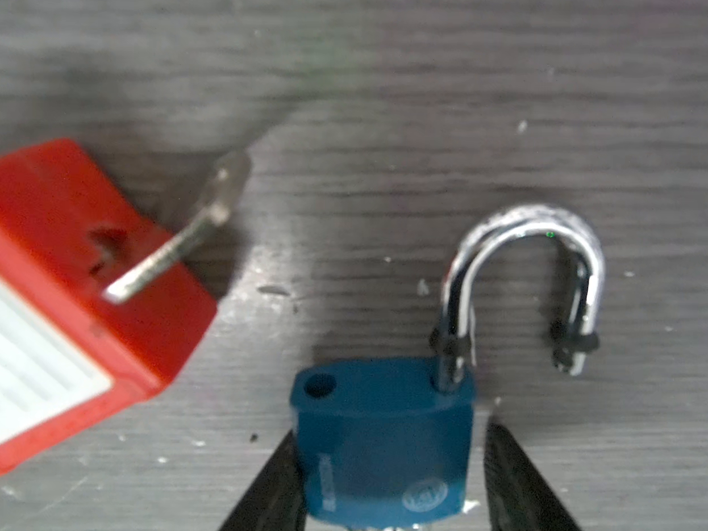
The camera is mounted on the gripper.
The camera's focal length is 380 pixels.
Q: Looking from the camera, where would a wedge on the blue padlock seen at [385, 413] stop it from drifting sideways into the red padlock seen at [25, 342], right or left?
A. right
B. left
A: B
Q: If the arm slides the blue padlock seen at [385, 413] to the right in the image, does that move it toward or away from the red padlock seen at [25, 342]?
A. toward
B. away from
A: B
